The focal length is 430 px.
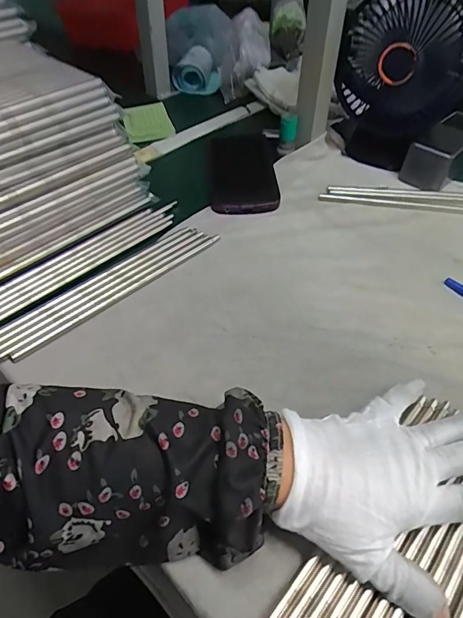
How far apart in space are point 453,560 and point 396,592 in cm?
4.8

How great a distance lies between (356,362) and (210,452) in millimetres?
169

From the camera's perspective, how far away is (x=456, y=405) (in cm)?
32.2

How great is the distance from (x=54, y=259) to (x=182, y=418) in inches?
10.25

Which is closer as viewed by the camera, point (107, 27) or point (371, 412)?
point (371, 412)

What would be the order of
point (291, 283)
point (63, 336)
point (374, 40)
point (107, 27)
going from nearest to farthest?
point (63, 336), point (291, 283), point (374, 40), point (107, 27)

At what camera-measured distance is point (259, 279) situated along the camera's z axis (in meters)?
0.410

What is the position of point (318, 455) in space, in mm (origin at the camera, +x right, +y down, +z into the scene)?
(49, 82, 239)

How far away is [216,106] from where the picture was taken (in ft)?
2.202

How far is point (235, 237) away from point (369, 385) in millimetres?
211

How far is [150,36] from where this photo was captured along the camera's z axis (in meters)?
0.658

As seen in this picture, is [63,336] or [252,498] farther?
[63,336]

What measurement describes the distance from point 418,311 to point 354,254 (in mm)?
88

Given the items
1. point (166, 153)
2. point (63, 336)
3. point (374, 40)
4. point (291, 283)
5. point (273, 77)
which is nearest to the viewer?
point (63, 336)

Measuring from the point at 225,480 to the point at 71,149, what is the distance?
331 mm

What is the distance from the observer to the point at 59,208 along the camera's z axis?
416 millimetres

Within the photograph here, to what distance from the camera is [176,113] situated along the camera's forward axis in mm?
647

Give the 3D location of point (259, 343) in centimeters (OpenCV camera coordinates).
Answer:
(2.4, 2.9, 36.3)

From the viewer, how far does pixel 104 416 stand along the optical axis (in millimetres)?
233

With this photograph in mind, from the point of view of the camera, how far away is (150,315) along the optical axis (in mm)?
383

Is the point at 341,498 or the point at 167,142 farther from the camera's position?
the point at 167,142

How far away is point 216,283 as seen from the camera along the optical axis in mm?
412

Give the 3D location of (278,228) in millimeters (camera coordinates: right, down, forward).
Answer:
(52, -88, 465)
